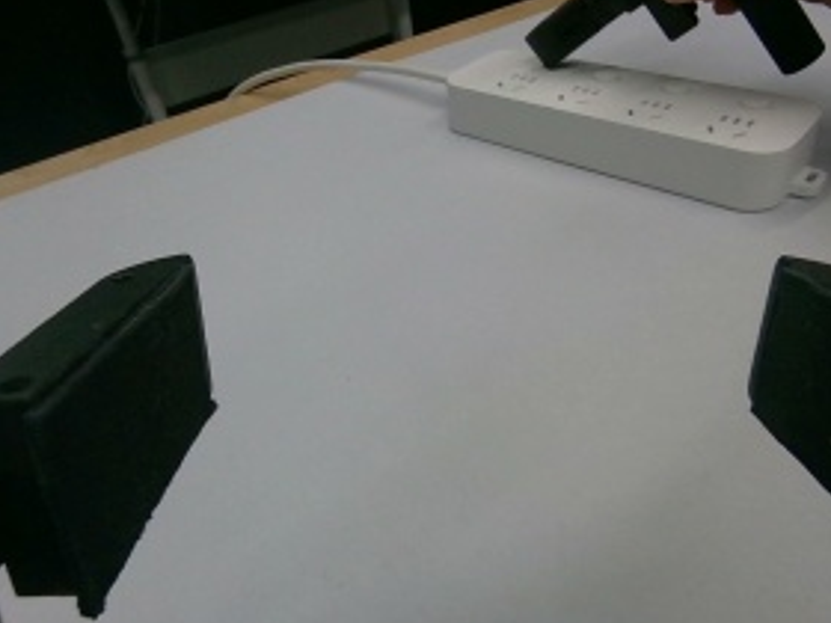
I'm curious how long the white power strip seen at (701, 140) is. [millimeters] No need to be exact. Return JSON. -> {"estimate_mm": 199}
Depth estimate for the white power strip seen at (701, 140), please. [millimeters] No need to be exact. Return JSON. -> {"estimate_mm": 303}
